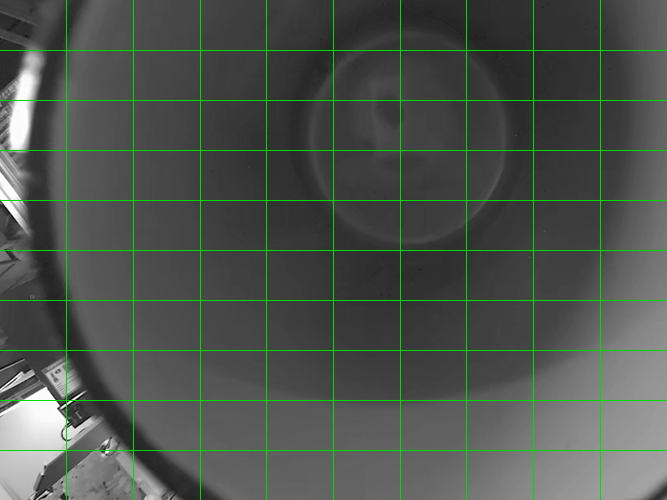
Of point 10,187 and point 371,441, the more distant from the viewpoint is point 10,187.
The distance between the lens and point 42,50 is 5.1 cm.
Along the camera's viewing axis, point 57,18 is 4.9 cm out.
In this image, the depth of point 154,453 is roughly 5.7 cm.
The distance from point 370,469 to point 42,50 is 6.6 cm.
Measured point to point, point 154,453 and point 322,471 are 2.2 cm apart.
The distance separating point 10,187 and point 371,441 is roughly 96.8 cm.
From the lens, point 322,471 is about 6.4 cm away.
